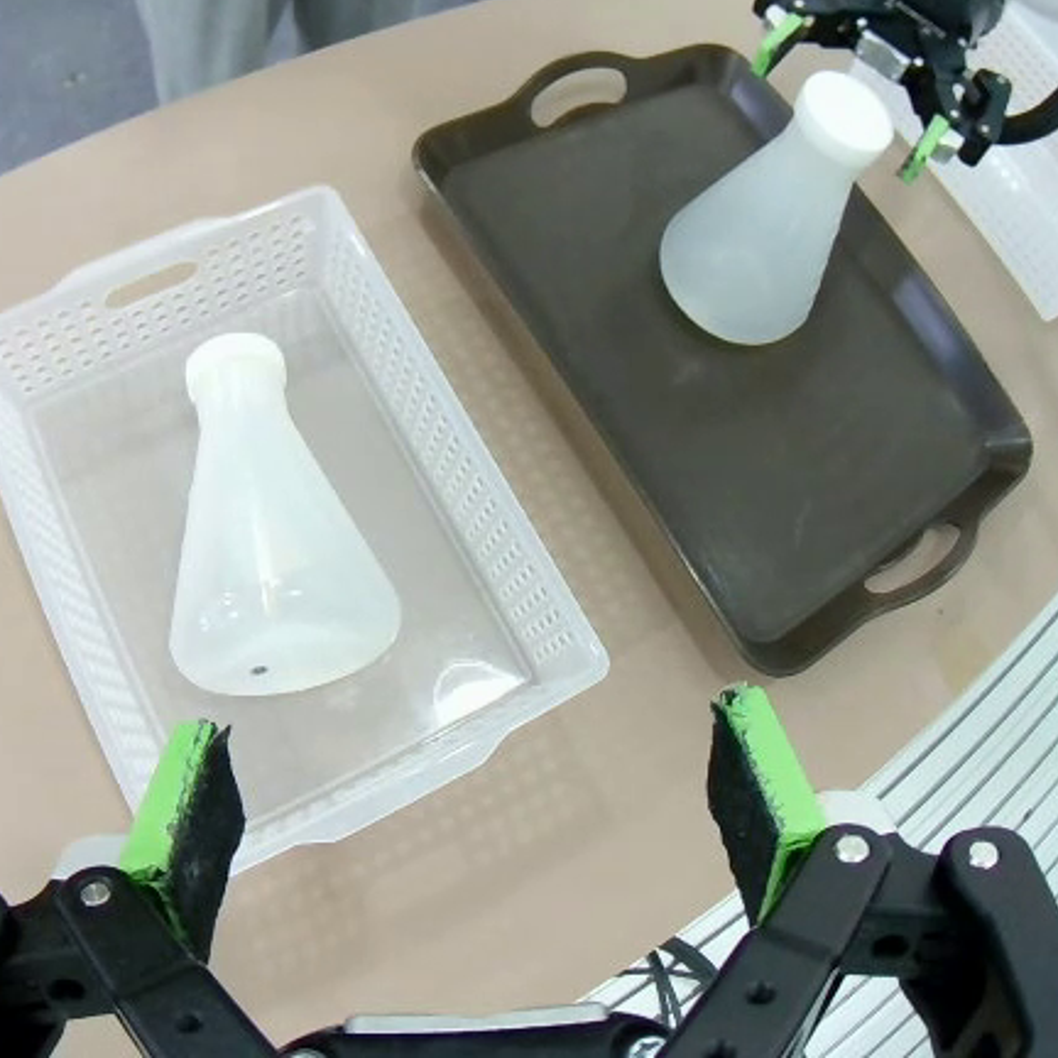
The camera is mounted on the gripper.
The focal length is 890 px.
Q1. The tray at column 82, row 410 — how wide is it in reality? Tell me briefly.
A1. Looks like 211 mm.

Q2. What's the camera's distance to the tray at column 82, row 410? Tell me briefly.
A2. The depth is 468 mm.

